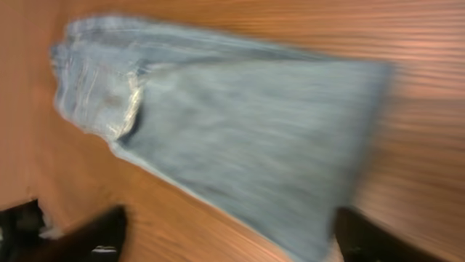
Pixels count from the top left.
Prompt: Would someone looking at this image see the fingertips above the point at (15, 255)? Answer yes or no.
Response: Yes

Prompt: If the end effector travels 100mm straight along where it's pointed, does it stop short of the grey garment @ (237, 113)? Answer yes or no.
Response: Yes

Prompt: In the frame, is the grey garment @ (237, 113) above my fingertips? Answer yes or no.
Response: Yes

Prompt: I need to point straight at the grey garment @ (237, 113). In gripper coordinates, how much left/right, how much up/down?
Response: Right by 8mm, down by 28mm

